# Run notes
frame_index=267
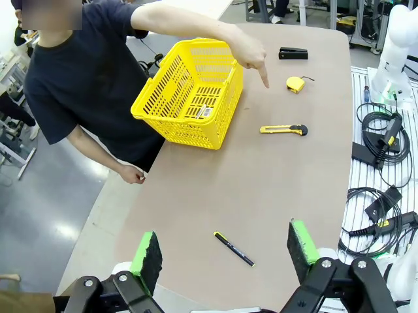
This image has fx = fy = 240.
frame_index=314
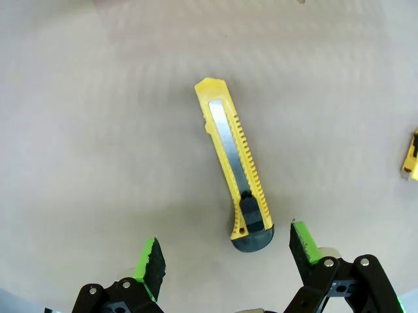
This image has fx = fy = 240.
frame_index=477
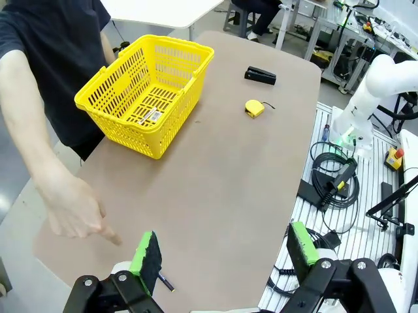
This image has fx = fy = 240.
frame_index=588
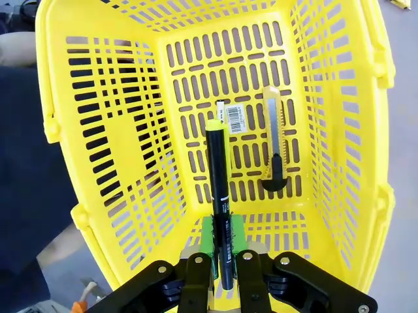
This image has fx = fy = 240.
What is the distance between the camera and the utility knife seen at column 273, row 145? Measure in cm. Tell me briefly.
I'd say 31.2 cm.
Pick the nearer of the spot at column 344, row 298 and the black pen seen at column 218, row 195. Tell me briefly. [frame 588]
The closer one is the spot at column 344, row 298.
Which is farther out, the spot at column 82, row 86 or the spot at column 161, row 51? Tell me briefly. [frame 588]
The spot at column 161, row 51 is further away.
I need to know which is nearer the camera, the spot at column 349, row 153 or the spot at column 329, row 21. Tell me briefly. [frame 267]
Closer: the spot at column 349, row 153
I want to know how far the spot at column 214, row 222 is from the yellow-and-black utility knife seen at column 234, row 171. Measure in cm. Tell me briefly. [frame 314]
Roughly 5.5 cm in a straight line.
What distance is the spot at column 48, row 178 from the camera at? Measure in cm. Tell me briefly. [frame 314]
Approximately 20.7 cm.
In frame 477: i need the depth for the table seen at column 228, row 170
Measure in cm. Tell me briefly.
Somewhere near 65.9 cm.
